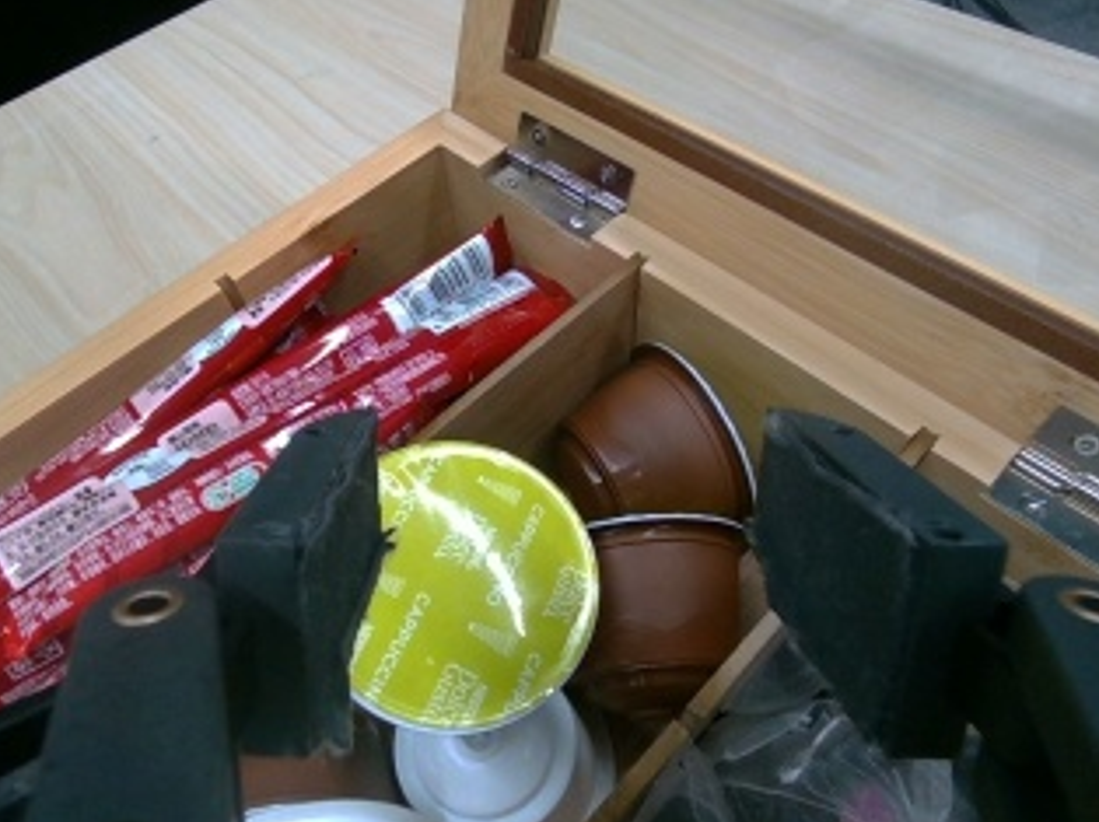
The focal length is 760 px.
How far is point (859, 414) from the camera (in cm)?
14.7
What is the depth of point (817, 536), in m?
0.08
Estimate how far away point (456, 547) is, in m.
0.14
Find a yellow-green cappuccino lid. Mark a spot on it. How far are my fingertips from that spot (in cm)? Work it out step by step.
Where the fingertips would meet: pixel (562, 456), depth ≈ 11.2 cm
Yellow-green cappuccino lid: pixel (481, 617), depth ≈ 13.3 cm
Ahead = object depth − fingertip depth = 13.3 − 11.2 = 2.1 cm
Right of the fingertips ≈ -1.2 cm
Down from the fingertips ≈ 2.9 cm
Distance = √(ahead² + right² + down²) = √(2.1² + (-1.2)² + 2.9²) = 3.8 cm
